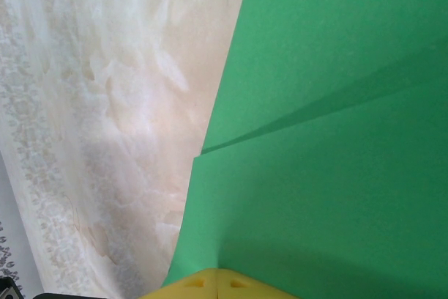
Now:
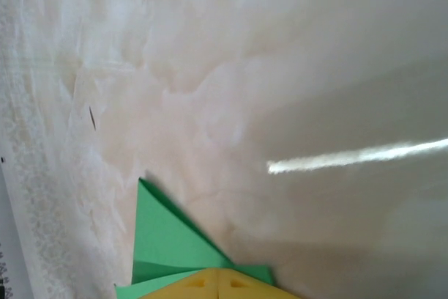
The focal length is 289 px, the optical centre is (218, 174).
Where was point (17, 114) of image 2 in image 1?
out of view
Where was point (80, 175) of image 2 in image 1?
[90, 23]
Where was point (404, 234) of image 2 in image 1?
out of view
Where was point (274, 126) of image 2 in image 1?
out of view
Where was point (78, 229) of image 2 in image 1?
[84, 126]
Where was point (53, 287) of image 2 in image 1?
[48, 219]
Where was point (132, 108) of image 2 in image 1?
out of view
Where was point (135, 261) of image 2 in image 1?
[219, 133]
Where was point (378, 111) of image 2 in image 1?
out of view
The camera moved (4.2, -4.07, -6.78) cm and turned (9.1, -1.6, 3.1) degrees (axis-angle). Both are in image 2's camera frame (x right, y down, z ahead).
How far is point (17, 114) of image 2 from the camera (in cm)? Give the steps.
In image 1: out of view, so can't triangulate
Estimated depth ~ 33.6 cm
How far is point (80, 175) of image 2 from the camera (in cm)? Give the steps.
In image 1: (90, 23)
Lens distortion: small
Without the rotation = (90, 23) rotated by (-9.1, 1.6, -3.1) degrees = (101, 85)
Parallax in y = 85 - 175 = -90 px
Pixels from centre = 85 - 174 = -89 px
Depth = (focal length * move down - pixels from centre * move ahead) / parallax = (289 * (-4.07) - (-89) * (-6.78)) / (-90) = (-1176.23 - 603.42) / (-90) = -1779.65 / (-90) = 19.8 cm
